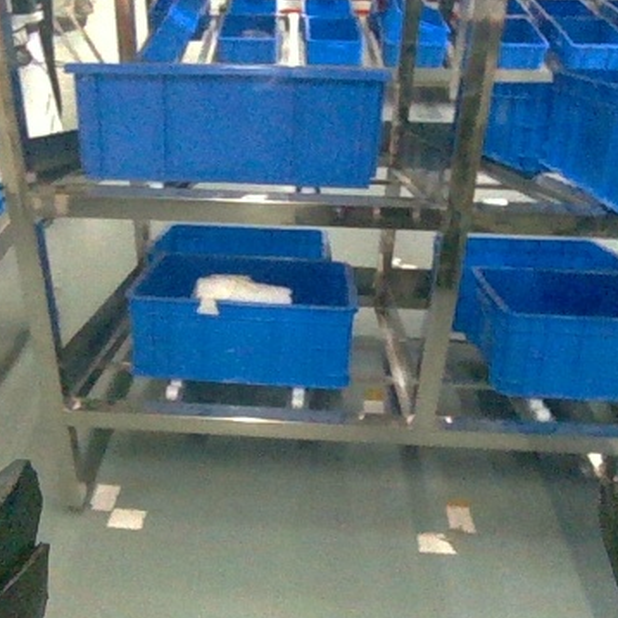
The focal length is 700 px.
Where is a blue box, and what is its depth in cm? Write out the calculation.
Pixel: (244, 123)
Edges: (81, 122), (381, 127)
Apparent size = sqrt((381 - 81)**2 + (127 - 122)**2) = 300 px
Physical size ~ 44.6 cm
Depth = focal length * physical size / apparent size = 700 * 44.6 / 300 = 104.1 cm
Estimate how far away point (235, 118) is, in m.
1.028
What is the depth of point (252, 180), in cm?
106.0
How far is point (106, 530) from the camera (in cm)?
135.0
